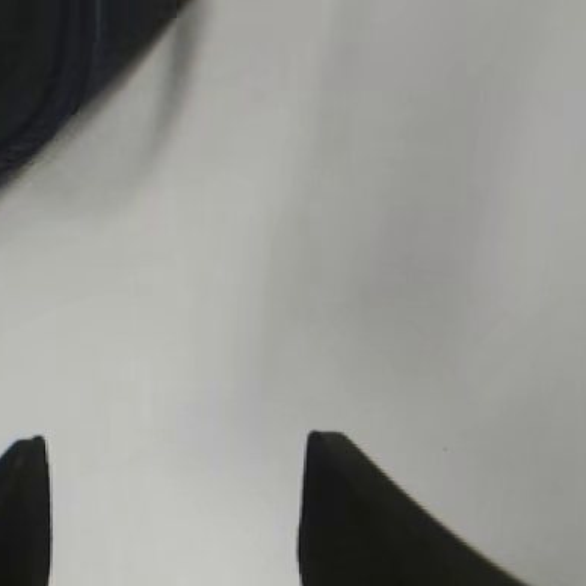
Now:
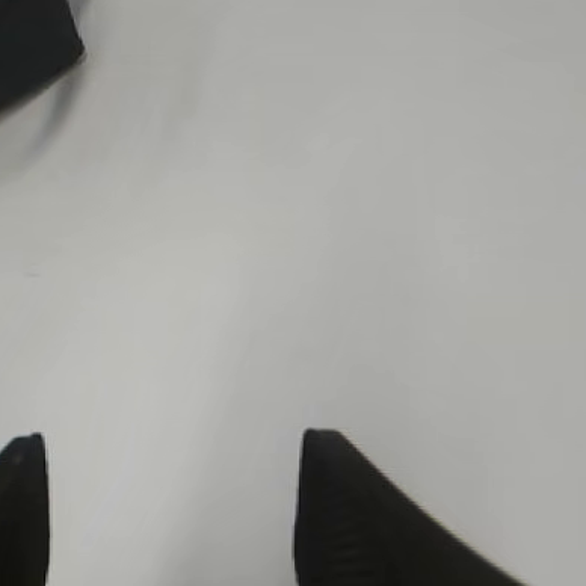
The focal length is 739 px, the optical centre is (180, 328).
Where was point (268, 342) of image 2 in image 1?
[443, 452]
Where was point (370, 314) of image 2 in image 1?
[579, 415]
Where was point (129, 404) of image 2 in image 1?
[277, 530]
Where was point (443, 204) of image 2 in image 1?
out of view
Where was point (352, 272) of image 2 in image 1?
[560, 350]
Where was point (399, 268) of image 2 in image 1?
out of view
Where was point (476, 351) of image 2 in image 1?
out of view
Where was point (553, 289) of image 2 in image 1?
out of view
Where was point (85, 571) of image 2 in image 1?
out of view
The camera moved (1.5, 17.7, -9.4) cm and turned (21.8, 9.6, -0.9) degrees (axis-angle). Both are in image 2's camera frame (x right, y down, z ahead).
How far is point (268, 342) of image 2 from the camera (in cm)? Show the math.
In image 1: (443, 452)
Lens distortion: small
Without the rotation = (443, 452) rotated by (-21.8, -9.6, 0.9) degrees = (333, 767)
Shift in y = 767 − 342 = 425 px
Pixels from centre = 767 − 328 = 439 px
Depth = (focal length × move down − pixels from centre × move ahead) ÷ shift = (739 × 17.7 − 439 × (-9.4)) ÷ 425 = (13080.3 − (-4126.6)) ÷ 425 = 17206.9 ÷ 425 = 40.5 cm
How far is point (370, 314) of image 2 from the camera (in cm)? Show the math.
In image 1: (579, 415)
Lens distortion: small
Without the rotation = (579, 415) rotated by (-21.8, -9.6, 0.9) degrees = (464, 716)
Shift in y = 716 − 314 = 402 px
Pixels from centre = 716 − 328 = 388 px
Depth = (focal length × move down − pixels from centre × move ahead) ÷ shift = (739 × 17.7 − 388 × (-9.4)) ÷ 402 = (13080.3 − (-3647.2)) ÷ 402 = 16727.5 ÷ 402 = 41.6 cm
